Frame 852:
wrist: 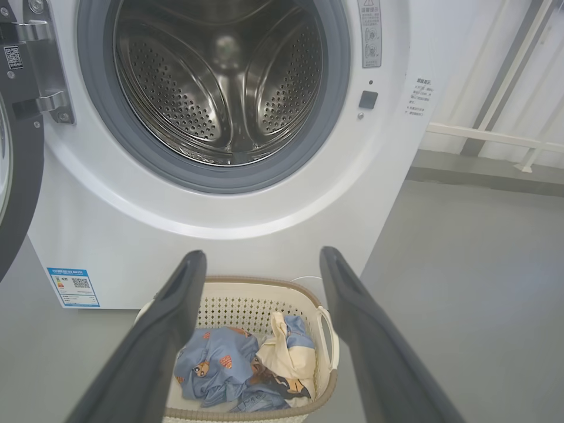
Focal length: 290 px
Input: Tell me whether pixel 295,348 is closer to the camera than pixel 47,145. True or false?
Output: false
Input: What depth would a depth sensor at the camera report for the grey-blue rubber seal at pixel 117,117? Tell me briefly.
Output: Approximately 14.1 in.
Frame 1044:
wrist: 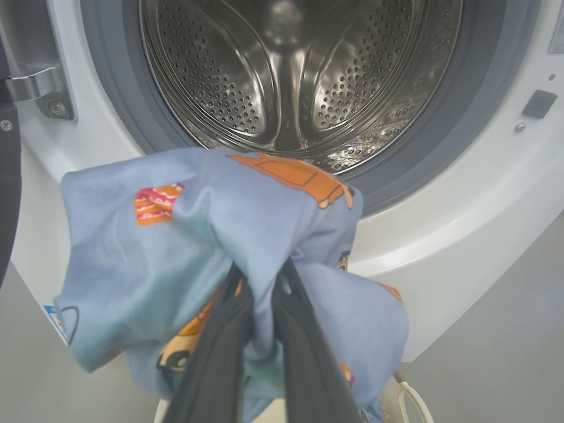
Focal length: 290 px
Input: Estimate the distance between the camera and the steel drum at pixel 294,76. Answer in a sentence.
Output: Its depth is about 20.1 in.
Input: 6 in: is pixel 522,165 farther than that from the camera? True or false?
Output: true
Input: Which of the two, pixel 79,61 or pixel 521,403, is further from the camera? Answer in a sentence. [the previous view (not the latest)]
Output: Pixel 521,403, it's more distant.
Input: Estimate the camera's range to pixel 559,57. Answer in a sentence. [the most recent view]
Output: I'd say 8.6 in.
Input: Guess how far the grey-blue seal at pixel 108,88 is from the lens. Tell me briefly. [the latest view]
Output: About 8.1 in.
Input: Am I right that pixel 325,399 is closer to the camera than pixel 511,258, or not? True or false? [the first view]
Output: true
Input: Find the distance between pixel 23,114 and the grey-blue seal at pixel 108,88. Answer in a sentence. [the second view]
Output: They're about 2.7 in apart.
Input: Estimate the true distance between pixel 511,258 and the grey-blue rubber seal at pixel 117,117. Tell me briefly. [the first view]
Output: About 45.3 in, straight-line.
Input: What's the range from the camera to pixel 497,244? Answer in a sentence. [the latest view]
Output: I'd say 12.9 in.
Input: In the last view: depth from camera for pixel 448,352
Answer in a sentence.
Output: I'd estimate 22.0 in.
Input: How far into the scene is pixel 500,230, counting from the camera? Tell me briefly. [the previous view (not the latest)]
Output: About 42.6 in from the camera.
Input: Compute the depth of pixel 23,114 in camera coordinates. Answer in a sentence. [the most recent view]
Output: It's roughly 8.0 in from the lens.
